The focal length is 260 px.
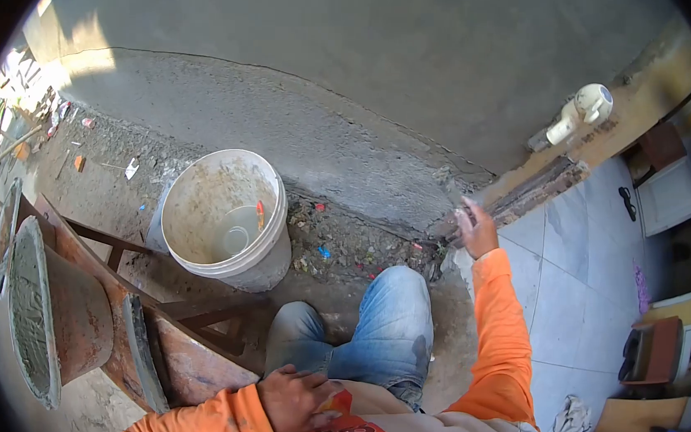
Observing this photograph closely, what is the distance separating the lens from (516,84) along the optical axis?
254 millimetres

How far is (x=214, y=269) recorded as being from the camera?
1.497 ft

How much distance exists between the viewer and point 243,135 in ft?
2.244

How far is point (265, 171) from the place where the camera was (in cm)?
60.9

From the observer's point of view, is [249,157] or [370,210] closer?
[249,157]

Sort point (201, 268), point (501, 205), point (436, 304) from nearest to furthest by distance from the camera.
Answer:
point (201, 268), point (501, 205), point (436, 304)

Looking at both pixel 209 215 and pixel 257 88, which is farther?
pixel 209 215

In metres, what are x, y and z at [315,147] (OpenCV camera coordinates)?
(-0.074, -0.169, 0.610)

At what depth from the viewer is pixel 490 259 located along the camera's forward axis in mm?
367

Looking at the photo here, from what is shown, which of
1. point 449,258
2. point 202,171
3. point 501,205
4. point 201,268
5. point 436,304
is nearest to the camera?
point 201,268

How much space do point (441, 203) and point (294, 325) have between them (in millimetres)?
486

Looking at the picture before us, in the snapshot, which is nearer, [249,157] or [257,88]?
[257,88]

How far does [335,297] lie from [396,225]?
308 mm

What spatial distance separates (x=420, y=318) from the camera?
1.572 feet

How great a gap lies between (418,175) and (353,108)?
0.701ft

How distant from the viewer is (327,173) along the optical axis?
707 mm

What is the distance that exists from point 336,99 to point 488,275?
1.350ft

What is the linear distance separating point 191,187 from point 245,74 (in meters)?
0.334

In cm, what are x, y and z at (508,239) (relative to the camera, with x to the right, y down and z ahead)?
(59.6, 8.2, 79.5)

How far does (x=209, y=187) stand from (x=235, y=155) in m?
0.135

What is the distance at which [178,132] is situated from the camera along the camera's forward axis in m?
0.835

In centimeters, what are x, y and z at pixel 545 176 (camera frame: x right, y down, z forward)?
(36.9, -7.9, 36.0)

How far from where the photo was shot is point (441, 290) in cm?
70.7
